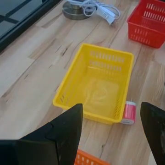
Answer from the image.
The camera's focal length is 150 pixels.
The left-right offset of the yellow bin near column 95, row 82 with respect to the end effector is 2.2 cm to the left.
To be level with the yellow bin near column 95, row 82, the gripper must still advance 21.4 cm.
